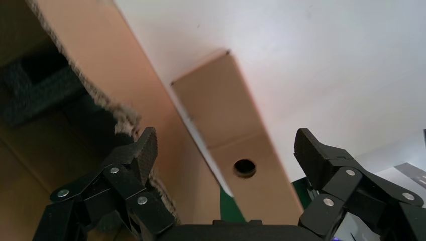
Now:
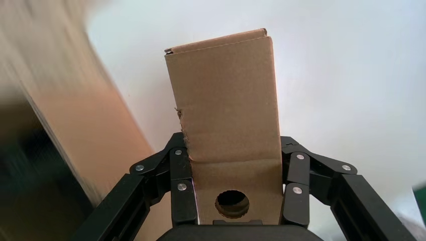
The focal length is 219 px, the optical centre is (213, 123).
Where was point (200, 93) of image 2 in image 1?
moved
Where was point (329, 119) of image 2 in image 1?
[357, 32]
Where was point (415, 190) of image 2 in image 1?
out of view
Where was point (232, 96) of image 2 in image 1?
moved
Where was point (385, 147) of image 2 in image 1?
[417, 68]
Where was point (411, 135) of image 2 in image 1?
out of view
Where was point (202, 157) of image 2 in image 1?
moved
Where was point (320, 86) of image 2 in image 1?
out of view
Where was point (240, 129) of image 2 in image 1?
moved
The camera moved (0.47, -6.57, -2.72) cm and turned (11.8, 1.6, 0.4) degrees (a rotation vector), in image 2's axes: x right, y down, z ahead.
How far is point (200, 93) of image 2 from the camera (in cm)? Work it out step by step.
Same point in image 1: it moved, so can't triangulate
Depth ≈ 11.4 cm
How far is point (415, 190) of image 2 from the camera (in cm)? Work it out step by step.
Same point in image 1: out of view, so can't triangulate
Depth ≈ 45.4 cm
